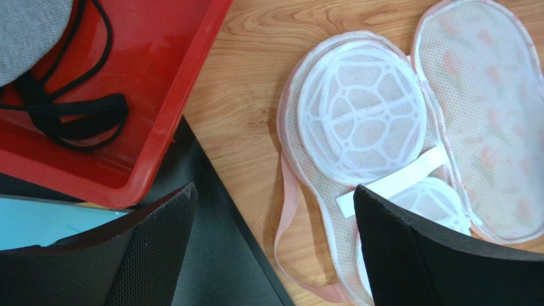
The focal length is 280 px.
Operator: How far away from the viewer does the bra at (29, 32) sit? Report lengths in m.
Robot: 0.213 m
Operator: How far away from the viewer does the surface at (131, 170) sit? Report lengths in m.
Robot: 0.254 m
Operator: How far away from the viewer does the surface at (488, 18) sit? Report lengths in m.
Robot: 0.327 m
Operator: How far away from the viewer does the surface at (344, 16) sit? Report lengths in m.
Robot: 0.309 m
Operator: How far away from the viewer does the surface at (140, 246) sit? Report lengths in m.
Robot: 0.087 m
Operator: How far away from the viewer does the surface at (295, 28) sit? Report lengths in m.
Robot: 0.297 m
